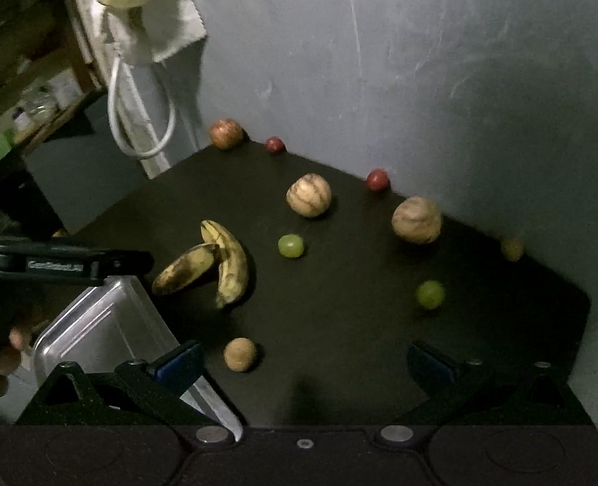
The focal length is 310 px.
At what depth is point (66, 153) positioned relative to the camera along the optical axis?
2.897 feet

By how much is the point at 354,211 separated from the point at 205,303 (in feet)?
0.683

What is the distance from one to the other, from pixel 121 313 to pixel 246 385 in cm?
19.5

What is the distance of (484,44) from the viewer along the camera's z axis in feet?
0.667

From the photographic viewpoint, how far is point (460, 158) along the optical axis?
301mm

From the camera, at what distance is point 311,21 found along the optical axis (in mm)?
325

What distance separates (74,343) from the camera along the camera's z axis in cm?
31.1

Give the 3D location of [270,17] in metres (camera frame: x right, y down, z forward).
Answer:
(-0.041, -0.319, 0.361)

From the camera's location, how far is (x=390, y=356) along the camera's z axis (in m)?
0.245

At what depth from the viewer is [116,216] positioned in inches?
19.89

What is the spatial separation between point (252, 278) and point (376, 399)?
0.182 metres

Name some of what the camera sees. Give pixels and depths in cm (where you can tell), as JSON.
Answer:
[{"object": "reddish apple", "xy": [226, 133], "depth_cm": 55.3}, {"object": "grey wall", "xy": [428, 83], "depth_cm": 27.6}, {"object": "small brown fruit", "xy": [241, 354], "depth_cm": 24.6}, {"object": "small yellowish fruit", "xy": [512, 249], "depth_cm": 27.3}, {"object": "clear plastic container", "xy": [104, 327]}, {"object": "white cable", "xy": [113, 110]}]

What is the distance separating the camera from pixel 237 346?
0.249 meters

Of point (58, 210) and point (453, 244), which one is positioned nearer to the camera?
point (453, 244)

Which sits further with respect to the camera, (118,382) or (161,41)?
(161,41)

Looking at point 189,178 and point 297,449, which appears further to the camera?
point 189,178

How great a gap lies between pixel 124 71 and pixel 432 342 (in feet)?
2.813

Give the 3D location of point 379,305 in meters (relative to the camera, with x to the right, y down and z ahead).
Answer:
(0.075, 0.057, 0.284)
